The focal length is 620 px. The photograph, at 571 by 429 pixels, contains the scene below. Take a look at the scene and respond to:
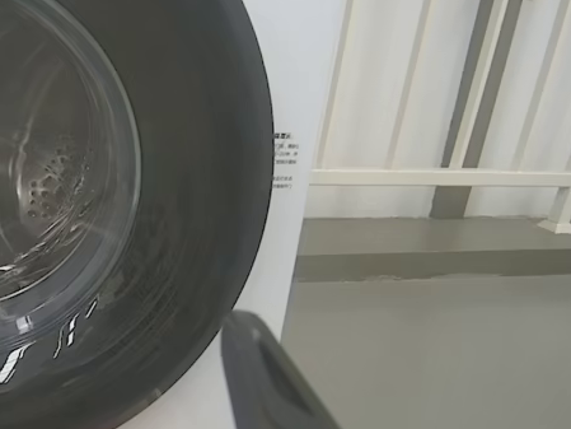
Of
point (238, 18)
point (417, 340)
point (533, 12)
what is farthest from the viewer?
point (533, 12)

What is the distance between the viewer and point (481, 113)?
6.619 feet

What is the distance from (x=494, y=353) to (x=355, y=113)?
0.75m

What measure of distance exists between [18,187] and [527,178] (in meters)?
1.74

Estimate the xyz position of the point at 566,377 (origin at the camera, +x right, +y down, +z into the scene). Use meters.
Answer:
(0.526, 0.321, 1.349)

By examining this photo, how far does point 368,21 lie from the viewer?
1.78m

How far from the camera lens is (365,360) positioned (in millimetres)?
1270

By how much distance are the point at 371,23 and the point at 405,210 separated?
0.58m

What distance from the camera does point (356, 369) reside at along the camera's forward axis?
4.018 ft

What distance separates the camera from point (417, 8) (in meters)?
1.82

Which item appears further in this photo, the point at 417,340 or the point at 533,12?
the point at 533,12

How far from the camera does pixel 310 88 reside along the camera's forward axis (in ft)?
1.74

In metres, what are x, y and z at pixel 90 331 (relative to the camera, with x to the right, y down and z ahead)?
(-0.157, 0.098, 0.491)

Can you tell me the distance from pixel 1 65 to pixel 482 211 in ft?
6.21

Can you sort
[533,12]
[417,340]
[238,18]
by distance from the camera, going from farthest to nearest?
[533,12] > [417,340] > [238,18]

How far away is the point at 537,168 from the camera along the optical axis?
81.28 inches

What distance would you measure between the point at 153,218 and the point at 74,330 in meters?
0.12

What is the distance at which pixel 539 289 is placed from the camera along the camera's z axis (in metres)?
1.80

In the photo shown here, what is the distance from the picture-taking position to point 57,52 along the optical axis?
44.0cm

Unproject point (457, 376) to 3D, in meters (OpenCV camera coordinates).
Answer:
(0.316, 0.311, 1.278)

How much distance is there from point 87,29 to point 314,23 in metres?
0.18

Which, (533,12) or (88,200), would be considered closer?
(88,200)

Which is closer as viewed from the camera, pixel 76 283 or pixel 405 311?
pixel 76 283
